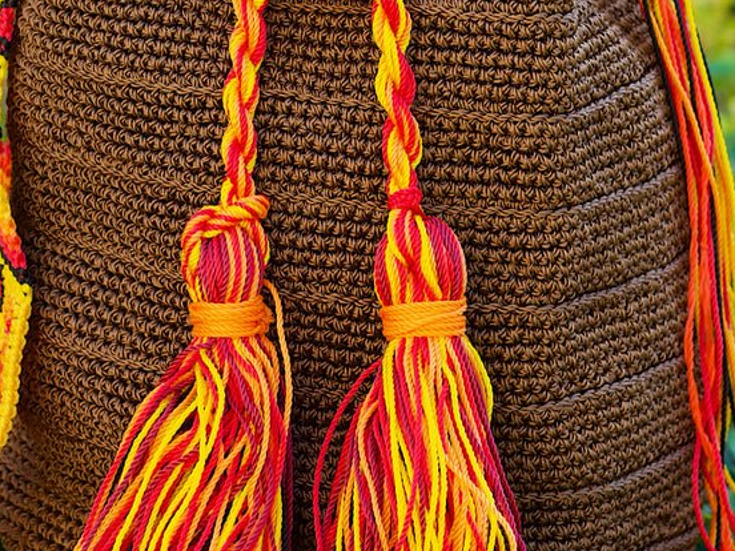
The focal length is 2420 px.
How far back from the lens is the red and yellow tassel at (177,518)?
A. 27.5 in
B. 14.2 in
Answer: A.
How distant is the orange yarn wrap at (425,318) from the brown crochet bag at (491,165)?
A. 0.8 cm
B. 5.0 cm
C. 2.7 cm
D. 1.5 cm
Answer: B.
